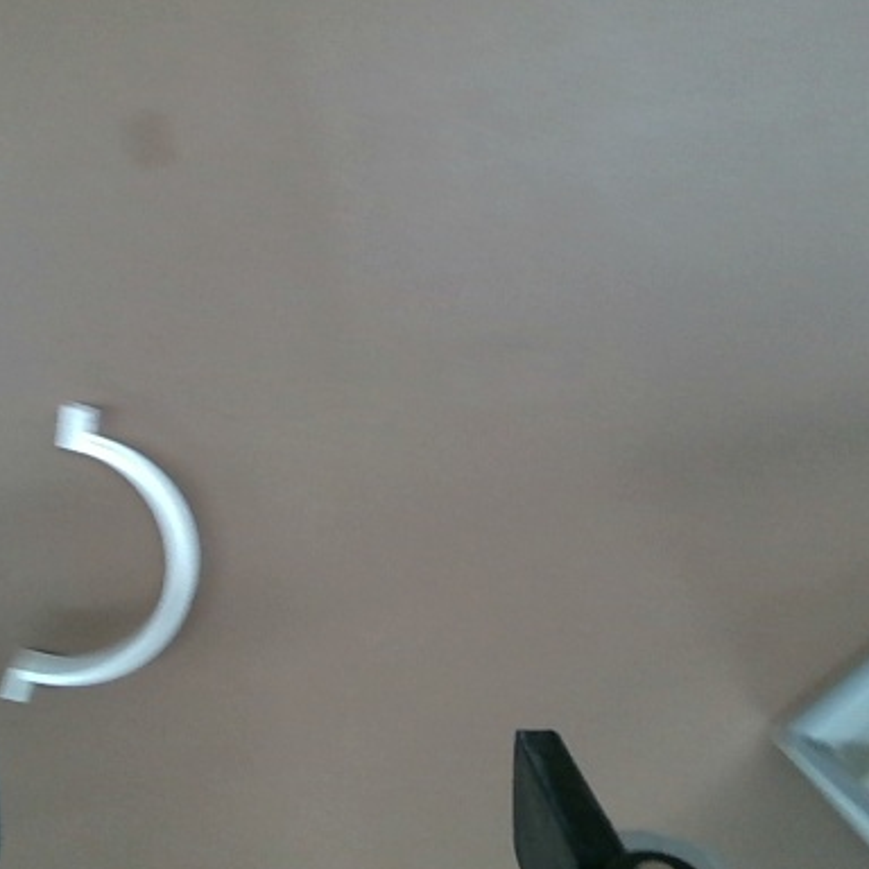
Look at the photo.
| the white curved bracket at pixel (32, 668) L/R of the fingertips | Left |
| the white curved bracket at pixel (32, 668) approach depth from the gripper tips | 38.7 centimetres |
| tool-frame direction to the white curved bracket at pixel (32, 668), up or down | Down |
